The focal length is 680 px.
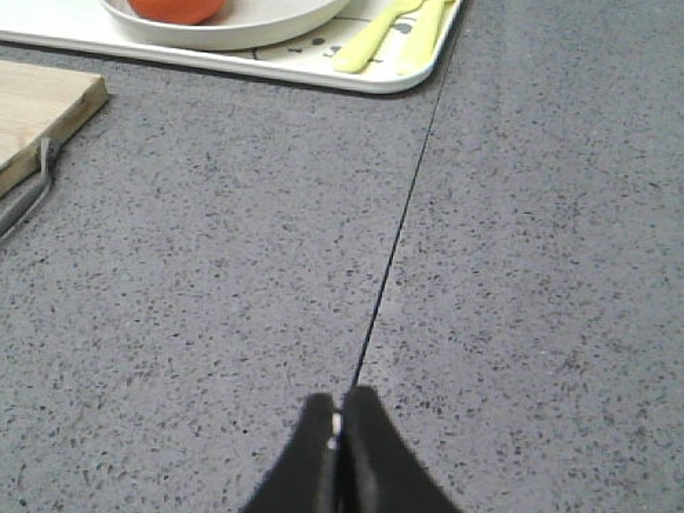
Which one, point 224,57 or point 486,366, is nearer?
point 486,366

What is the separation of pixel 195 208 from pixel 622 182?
0.756 feet

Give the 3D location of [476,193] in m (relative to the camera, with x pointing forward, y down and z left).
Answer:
(0.367, -0.034, -0.072)

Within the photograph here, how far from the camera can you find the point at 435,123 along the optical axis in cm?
41.6

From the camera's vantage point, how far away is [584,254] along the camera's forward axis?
33.1 cm

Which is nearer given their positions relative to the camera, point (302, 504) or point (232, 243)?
point (302, 504)

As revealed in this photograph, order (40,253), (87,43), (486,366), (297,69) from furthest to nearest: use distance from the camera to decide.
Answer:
(87,43) > (297,69) > (40,253) > (486,366)

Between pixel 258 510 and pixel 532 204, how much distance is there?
307mm

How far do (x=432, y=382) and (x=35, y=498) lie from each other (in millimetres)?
156

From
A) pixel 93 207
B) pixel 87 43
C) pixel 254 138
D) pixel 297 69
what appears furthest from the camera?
pixel 87 43

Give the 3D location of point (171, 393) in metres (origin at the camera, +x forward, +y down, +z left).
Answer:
(0.278, 0.056, 0.070)

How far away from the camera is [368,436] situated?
95mm

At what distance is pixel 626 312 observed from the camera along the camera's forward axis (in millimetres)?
304

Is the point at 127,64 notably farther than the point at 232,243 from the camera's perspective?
Yes

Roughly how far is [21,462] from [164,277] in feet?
0.335

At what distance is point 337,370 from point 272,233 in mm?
92

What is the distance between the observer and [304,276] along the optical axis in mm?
324

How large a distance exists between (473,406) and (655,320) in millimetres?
96

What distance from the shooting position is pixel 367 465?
87 mm

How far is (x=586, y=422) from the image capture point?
264mm

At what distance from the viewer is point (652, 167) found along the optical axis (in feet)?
1.245

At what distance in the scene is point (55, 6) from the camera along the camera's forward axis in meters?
0.538

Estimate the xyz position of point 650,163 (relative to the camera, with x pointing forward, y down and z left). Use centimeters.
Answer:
(38.3, -5.2, -17.2)
